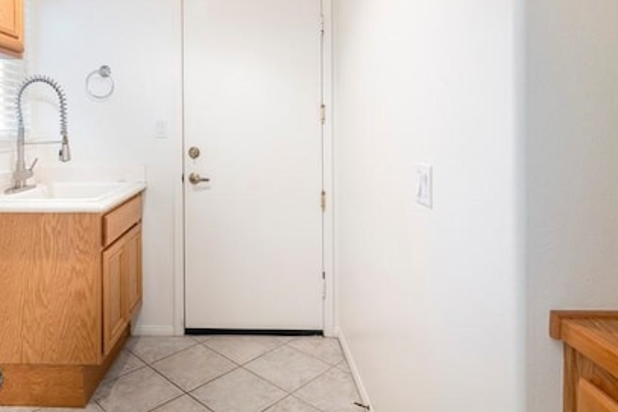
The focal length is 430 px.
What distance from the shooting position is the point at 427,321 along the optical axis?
1.28 meters

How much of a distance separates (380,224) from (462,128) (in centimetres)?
74

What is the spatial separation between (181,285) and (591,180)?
7.28ft

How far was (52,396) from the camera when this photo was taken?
1.84 m

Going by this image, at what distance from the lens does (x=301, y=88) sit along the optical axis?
2535 millimetres

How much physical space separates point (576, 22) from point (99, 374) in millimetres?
2241

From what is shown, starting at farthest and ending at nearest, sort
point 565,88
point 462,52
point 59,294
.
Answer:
point 59,294
point 462,52
point 565,88

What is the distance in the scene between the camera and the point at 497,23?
33.3 inches

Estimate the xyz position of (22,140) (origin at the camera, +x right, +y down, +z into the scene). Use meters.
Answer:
(-1.54, -0.35, 2.07)

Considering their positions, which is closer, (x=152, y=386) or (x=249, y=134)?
(x=152, y=386)

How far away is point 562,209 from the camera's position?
2.79 feet

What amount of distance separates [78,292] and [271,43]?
67.4 inches

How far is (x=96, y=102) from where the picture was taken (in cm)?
237

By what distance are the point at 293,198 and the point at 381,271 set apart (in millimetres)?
1007

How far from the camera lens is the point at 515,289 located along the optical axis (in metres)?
0.87

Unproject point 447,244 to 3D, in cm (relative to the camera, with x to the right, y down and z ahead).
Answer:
(32, 8, 112)

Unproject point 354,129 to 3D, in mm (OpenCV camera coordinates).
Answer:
(209, -379, 2126)

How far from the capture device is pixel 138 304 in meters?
2.48

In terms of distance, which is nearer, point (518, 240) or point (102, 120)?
point (518, 240)

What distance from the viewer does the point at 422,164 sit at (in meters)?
1.24

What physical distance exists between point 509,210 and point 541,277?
0.42 ft

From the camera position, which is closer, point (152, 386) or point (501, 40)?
point (501, 40)

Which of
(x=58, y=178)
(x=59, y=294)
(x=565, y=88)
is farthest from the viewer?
(x=58, y=178)
